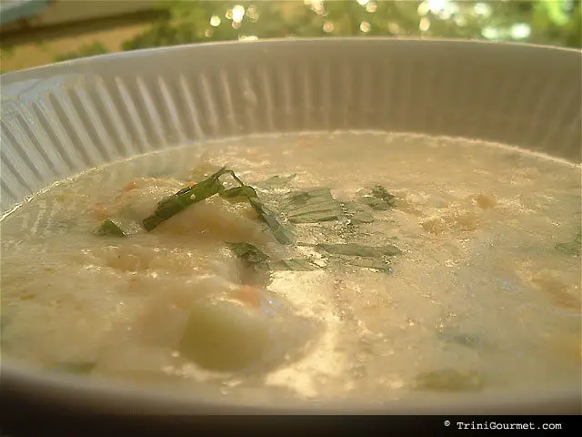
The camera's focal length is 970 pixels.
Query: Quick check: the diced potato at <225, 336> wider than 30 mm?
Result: No
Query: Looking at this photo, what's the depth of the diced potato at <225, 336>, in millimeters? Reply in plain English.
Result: 171 mm from the camera.
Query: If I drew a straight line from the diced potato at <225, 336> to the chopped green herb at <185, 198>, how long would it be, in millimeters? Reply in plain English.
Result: Around 45 mm.
